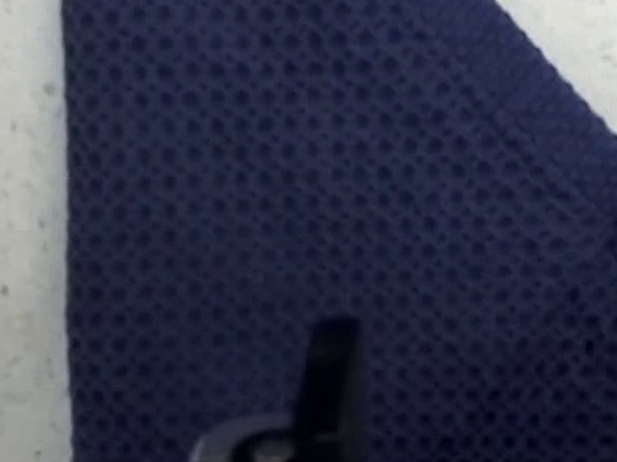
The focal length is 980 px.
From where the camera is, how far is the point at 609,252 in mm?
205

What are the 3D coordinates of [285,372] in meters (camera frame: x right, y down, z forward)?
(-0.005, 0.032, 0.226)

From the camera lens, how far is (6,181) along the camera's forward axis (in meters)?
0.25

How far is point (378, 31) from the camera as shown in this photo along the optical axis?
0.714 feet

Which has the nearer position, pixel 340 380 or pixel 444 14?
pixel 340 380

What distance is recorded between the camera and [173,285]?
23.1 cm

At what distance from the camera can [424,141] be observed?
21.6 cm

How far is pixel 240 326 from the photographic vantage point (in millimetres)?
228

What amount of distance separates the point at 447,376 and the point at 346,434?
0.09m

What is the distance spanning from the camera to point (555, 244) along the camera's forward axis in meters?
0.21

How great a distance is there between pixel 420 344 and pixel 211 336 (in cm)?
4.9

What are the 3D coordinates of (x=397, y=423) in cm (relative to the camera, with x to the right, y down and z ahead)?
(2.0, 4.3, 21.7)

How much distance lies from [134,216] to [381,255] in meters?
0.06

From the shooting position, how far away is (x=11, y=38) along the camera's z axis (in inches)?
9.82

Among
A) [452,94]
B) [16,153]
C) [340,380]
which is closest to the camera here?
[340,380]

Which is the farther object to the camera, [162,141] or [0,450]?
[0,450]

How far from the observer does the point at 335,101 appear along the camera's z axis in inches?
8.67

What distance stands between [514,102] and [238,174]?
2.53 inches

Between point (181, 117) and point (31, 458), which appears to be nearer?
point (181, 117)

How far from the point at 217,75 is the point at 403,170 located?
47 mm

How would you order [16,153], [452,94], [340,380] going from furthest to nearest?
[16,153] → [452,94] → [340,380]

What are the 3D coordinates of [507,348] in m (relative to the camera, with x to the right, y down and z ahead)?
(0.043, 0.026, 0.209)
